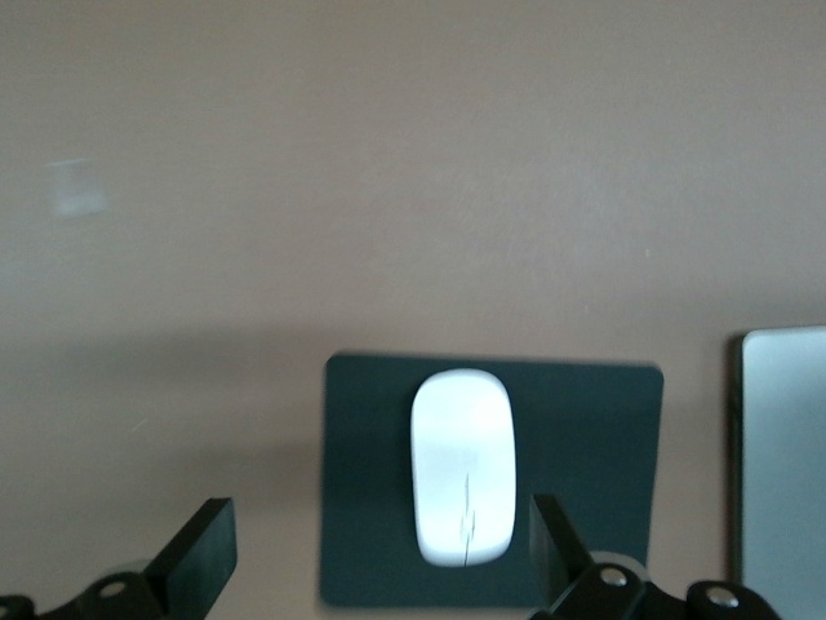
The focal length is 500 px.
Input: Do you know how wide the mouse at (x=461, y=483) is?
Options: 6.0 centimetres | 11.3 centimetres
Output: 6.0 centimetres
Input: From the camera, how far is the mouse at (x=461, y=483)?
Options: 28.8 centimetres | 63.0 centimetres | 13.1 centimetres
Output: 28.8 centimetres
